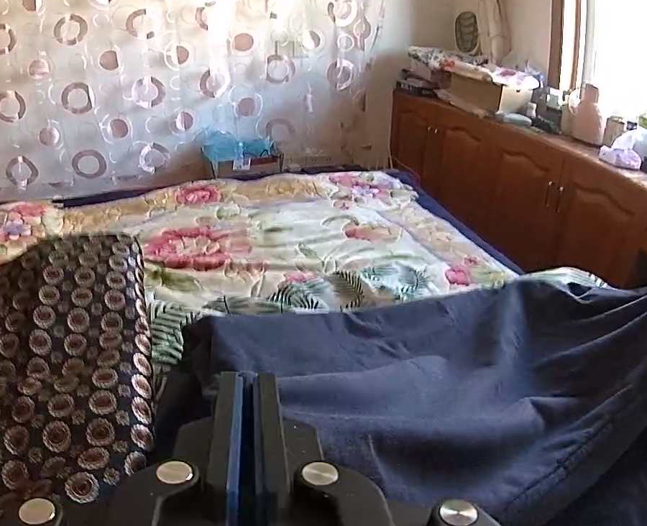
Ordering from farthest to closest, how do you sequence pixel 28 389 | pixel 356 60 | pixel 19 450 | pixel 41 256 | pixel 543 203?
pixel 356 60 → pixel 543 203 → pixel 41 256 → pixel 28 389 → pixel 19 450

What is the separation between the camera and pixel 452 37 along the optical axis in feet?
7.097

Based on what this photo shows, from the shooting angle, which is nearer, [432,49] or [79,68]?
[79,68]

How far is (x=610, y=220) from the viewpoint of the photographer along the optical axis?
123.6 centimetres

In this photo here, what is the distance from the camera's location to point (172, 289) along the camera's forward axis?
842 mm

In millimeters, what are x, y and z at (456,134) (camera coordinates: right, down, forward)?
(606, -563, 1861)

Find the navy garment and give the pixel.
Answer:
(461,370)

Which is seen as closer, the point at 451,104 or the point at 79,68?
the point at 79,68

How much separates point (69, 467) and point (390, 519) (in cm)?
16.1

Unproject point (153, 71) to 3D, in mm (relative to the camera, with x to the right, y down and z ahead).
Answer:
(-698, -833, 1677)

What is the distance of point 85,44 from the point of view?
1486 millimetres

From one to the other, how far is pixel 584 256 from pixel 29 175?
2239 mm

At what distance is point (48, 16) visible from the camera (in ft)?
4.449

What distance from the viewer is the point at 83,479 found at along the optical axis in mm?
152

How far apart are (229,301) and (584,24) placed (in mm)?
1915

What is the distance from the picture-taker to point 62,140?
1626mm

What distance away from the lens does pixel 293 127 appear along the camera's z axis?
6.722 feet

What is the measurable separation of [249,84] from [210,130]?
0.279 m

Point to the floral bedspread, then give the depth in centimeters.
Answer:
[302, 241], 109.1 centimeters
